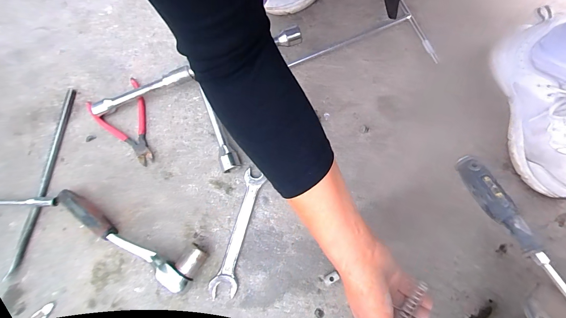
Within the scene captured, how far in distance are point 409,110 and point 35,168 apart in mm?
604

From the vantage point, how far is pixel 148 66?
0.494 meters

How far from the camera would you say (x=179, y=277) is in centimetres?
39.2

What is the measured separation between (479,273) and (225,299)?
36.3 centimetres

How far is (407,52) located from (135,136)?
46.2 cm

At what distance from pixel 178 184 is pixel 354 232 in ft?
0.926

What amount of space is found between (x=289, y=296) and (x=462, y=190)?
30.0cm

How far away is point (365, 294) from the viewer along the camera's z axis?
0.289 m

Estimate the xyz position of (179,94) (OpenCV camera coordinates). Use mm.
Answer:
(-171, -108, 483)

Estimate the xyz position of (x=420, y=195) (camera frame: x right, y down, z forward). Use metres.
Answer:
(0.207, 0.055, 0.436)

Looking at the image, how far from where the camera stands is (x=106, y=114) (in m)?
0.470

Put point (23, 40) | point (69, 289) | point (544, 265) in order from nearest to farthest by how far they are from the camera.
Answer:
point (544, 265)
point (69, 289)
point (23, 40)

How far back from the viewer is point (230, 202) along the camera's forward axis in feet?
1.445

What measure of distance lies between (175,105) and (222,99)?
25.7 centimetres

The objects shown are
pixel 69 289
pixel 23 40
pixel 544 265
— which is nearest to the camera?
pixel 544 265

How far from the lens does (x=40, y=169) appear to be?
18.31 inches

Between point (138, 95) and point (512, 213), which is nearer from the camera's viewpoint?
point (512, 213)

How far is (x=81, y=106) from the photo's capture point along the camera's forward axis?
480 millimetres

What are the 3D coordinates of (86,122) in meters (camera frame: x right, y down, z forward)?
(-0.322, -0.060, 0.476)

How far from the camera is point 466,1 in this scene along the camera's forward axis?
1.683 feet

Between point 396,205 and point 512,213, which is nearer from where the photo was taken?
point 512,213

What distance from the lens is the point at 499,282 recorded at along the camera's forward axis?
412 millimetres

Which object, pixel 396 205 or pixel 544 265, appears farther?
pixel 396 205
